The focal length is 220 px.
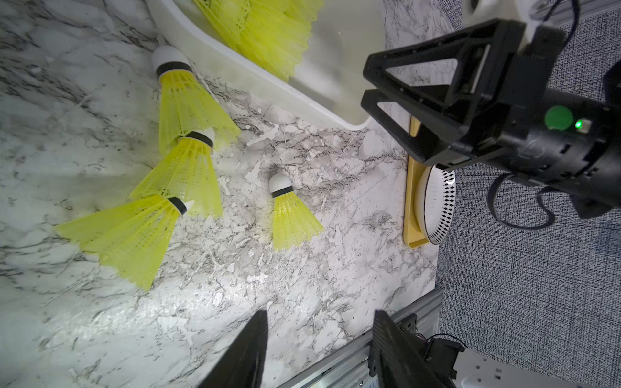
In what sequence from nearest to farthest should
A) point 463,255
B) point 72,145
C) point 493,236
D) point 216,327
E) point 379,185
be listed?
point 72,145 < point 216,327 < point 379,185 < point 493,236 < point 463,255

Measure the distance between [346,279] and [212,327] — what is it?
0.216 meters

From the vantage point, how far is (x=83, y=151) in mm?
157

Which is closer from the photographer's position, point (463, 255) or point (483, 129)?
point (483, 129)

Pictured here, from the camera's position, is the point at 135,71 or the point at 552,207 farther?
the point at 552,207

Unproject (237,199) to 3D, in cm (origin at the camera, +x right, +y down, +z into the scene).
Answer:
(-8.5, 0.2, 23.4)

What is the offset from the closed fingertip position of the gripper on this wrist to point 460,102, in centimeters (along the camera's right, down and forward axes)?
(8.5, -10.3, 3.3)

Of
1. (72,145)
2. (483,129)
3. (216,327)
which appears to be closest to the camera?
(483,129)

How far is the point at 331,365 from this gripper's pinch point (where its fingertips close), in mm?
341

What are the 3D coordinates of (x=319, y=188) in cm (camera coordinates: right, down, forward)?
(0.5, -1.3, 31.5)

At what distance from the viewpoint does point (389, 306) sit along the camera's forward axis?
1.578ft

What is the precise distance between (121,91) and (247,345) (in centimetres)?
20.2

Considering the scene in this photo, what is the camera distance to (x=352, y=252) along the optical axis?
1.238 ft

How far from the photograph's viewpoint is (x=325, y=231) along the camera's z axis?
0.329 metres

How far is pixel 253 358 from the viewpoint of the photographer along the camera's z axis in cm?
7.4

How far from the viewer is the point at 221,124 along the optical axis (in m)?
0.186

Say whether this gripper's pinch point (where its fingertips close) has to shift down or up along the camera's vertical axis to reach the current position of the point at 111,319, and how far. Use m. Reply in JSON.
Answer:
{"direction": "down", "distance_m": 0.041}

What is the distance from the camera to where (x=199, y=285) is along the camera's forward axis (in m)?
0.216

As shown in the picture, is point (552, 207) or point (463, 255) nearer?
point (552, 207)

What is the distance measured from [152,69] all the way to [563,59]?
2.902ft

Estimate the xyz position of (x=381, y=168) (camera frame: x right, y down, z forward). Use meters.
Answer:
(0.126, -0.052, 0.417)

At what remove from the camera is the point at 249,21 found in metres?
0.189

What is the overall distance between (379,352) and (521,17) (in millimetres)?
198

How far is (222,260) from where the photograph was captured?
0.752ft

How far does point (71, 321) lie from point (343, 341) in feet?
1.152

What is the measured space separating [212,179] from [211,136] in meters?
0.038

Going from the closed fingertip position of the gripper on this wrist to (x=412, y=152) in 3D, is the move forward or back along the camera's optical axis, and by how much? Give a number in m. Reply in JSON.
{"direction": "forward", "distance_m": 0.073}
